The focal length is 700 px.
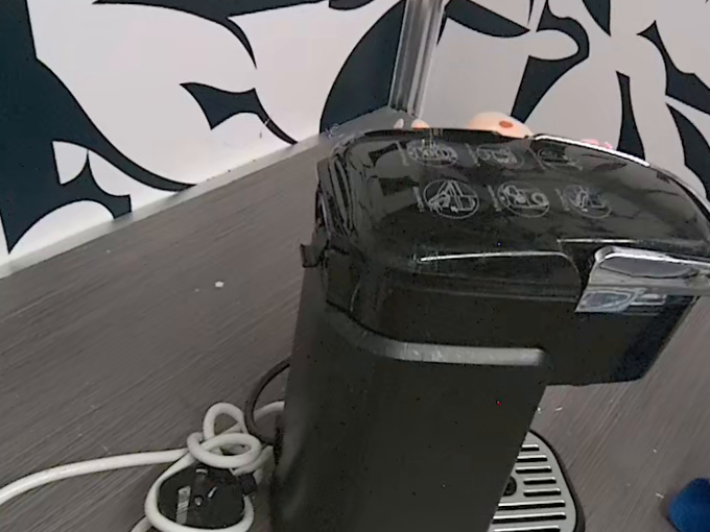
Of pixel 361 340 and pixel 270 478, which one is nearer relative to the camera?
pixel 361 340

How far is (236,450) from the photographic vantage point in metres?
0.454

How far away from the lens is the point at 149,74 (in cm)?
66.1

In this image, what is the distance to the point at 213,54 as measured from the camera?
0.709 m

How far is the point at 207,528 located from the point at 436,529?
0.137 m

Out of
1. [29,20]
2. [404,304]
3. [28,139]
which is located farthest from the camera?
[28,139]

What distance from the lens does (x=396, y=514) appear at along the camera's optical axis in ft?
1.158

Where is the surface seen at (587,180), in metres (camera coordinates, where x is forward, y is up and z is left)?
(0.334, 0.036, -0.111)

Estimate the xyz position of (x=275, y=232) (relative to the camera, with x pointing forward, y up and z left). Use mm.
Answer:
(683, 26, 72)

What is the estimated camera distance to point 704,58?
29.11 inches

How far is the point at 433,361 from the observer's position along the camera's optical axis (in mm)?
300

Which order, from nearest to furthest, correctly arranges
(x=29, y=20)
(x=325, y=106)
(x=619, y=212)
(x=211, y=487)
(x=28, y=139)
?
(x=619, y=212), (x=211, y=487), (x=29, y=20), (x=28, y=139), (x=325, y=106)

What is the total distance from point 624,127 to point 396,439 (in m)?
0.614

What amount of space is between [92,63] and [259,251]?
0.637 ft

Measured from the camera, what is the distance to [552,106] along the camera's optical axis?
34.14 inches

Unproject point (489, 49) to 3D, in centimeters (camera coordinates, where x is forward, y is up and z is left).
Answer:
(89.7, 24.1, -16.9)

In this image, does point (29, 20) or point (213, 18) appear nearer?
point (29, 20)

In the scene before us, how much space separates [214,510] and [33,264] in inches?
11.32

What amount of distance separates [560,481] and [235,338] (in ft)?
0.884

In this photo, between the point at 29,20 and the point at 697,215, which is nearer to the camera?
the point at 697,215

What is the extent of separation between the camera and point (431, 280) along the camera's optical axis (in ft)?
0.934

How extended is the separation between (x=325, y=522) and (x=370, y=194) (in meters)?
0.167

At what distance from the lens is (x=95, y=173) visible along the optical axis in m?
0.658
